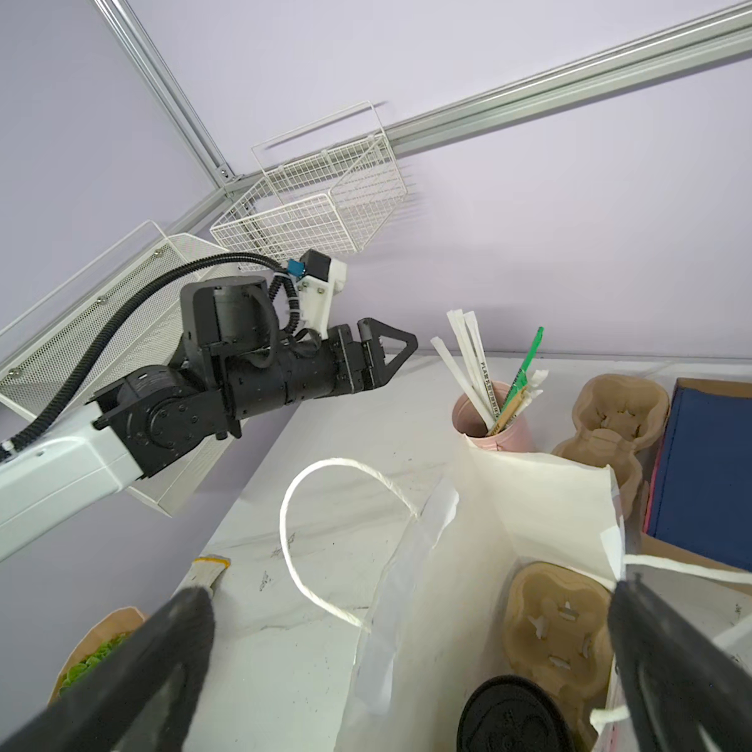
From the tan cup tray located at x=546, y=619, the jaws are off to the left as seen in the photo.
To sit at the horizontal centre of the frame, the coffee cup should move left.
